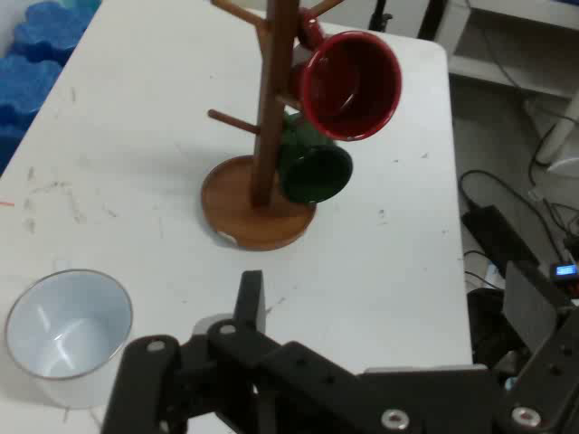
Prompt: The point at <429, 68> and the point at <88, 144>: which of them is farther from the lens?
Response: I think the point at <429, 68>.

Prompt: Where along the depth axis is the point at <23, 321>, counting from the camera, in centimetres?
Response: The point at <23, 321> sits about 49.4 cm away.

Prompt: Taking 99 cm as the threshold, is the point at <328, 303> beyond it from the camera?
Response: No

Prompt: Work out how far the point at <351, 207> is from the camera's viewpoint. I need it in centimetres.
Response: Estimated at 72.9 cm.

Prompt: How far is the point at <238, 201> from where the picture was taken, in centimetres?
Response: Maybe 68.9 cm.

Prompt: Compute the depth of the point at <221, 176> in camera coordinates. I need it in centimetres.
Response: Roughly 70.5 cm from the viewpoint.

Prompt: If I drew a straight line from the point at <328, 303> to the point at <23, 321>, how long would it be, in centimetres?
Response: The distance is about 31.9 cm.

